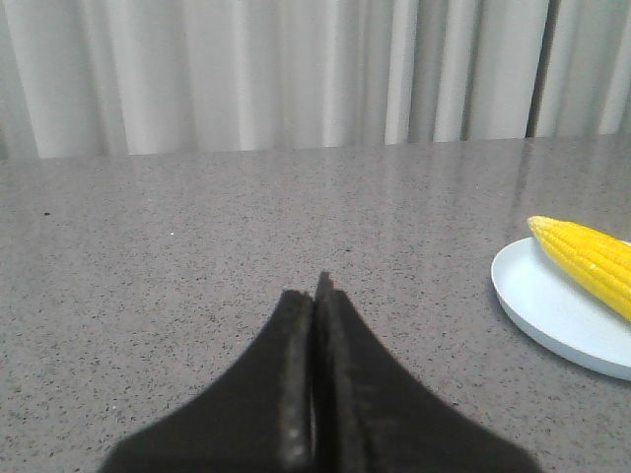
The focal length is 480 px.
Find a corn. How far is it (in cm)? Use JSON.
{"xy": [590, 255], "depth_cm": 39.2}
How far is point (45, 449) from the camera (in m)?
0.280
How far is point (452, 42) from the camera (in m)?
0.753
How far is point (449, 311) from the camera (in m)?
0.392
